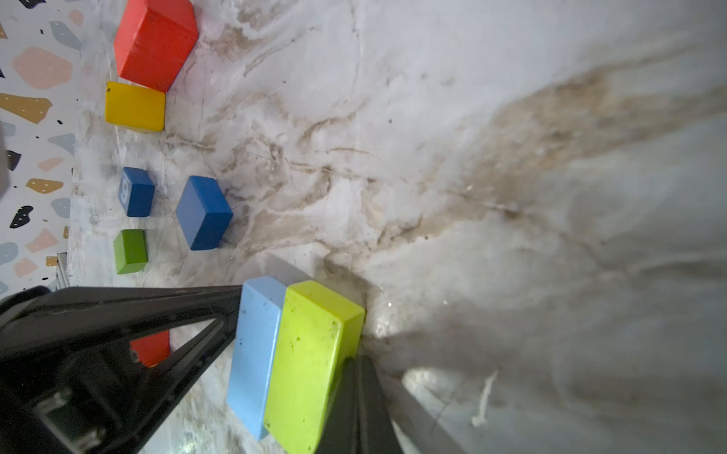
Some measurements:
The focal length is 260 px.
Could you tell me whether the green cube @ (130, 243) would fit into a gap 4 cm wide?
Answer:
yes
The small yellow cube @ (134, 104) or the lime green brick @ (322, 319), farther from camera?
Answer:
small yellow cube
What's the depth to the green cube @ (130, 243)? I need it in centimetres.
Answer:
22
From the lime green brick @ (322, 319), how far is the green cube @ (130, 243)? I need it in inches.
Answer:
9
